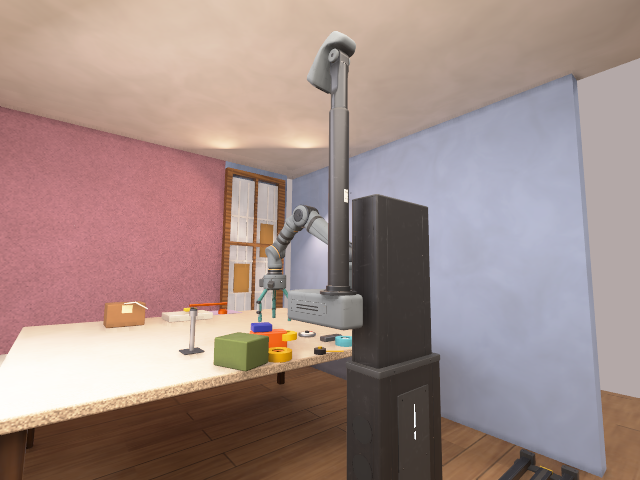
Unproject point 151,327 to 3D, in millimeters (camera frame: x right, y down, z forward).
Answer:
(-1103, 573, 2076)

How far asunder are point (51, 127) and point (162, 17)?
5.888 feet

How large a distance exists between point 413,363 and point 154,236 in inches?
115.27

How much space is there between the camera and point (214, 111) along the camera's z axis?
97.38 inches

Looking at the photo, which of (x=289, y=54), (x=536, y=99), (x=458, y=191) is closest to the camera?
(x=289, y=54)

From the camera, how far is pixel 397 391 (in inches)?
29.34

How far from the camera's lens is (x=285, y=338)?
150.3cm

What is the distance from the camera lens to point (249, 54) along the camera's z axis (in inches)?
71.66

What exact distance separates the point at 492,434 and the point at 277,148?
2.947m

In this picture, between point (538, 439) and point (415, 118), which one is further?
point (415, 118)

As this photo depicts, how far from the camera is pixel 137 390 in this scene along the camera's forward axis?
983mm

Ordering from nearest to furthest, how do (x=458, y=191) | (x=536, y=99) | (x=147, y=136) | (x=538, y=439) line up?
(x=538, y=439) < (x=536, y=99) < (x=458, y=191) < (x=147, y=136)

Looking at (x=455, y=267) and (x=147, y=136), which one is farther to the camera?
(x=147, y=136)

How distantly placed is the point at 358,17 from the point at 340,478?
92.97 inches

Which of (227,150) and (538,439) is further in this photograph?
(227,150)

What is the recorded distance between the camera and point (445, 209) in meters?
2.536

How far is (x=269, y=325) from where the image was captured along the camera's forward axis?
1488mm

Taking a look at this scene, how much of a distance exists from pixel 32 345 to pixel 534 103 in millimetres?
3211

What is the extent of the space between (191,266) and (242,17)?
2370 mm

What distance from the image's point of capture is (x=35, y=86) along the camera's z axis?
216.2 centimetres

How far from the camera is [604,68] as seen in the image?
190.9 cm

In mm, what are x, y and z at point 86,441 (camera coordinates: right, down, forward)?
(-1491, 1287, 2026)

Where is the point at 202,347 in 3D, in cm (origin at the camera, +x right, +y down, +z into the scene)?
(-57.3, 52.4, 154.6)
